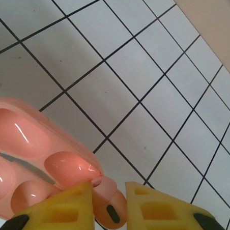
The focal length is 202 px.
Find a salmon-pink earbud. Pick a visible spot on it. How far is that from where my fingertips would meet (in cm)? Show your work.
Where the fingertips would meet: at (108, 193), depth ≈ 9.3 cm
Salmon-pink earbud: at (112, 208), depth ≈ 8.1 cm
Forward = object depth - fingertip depth = 8.1 - 9.3 = -1.2 cm
Right of the fingertips ≈ 0.1 cm
Down from the fingertips ≈ 0.2 cm
Distance = sqrt(forward^2 + right^2 + down^2) = sqrt((-1.2)^2 + 0.1^2 + 0.2^2) = 1.2 cm
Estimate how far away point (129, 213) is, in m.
0.063
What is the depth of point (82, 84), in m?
0.330
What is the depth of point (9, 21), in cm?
30.3
